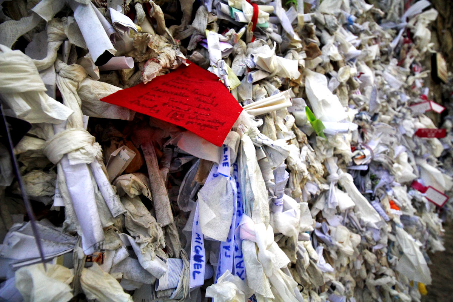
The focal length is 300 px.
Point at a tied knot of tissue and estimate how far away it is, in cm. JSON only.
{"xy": [73, 147], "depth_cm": 20.7}
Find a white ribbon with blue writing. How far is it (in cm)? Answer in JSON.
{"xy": [233, 240], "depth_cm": 25.1}
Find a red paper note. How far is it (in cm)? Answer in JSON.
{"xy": [185, 101], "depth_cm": 25.6}
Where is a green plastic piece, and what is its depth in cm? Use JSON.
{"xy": [315, 122], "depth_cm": 37.3}
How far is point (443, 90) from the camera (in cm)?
75.8
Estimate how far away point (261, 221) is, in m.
0.254
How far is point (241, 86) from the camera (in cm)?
31.2
